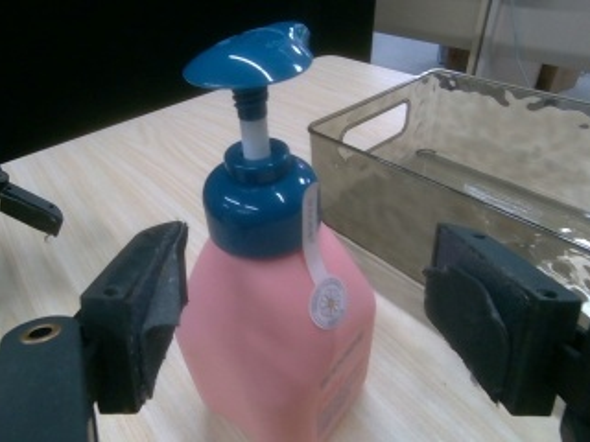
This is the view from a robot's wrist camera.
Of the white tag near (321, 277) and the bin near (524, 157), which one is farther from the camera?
bin
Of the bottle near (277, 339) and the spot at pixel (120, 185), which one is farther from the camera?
spot at pixel (120, 185)
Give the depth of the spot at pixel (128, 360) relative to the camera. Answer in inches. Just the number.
2.6
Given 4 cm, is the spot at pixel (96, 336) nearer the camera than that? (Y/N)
N
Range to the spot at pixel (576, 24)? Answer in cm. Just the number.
134.9
